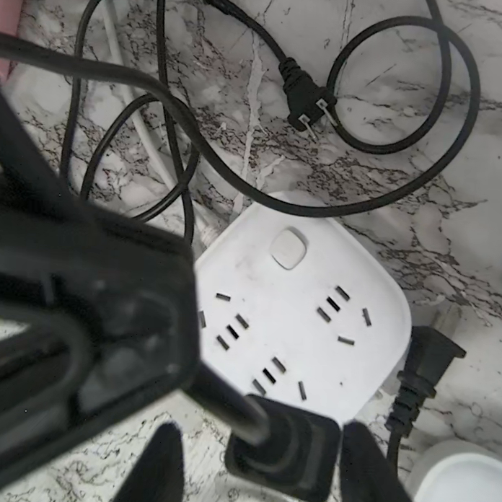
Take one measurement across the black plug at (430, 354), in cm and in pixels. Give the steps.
Real span ~ 6.5 cm
Opposite edges: (386, 426), (457, 312)
Apparent span = sqrt((457 - 386)**2 + (426 - 312)**2) = 134 px
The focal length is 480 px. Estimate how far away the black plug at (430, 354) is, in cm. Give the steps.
Distance = focal length * real span / apparent span = 480 * 6.5 / 134 = 23.3 cm
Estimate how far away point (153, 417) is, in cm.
25.3
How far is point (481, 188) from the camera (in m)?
0.26
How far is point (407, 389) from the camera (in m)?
0.21
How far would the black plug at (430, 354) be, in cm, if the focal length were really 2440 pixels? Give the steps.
Distance = focal length * real span / apparent span = 2440 * 6.5 / 134 = 118.4 cm
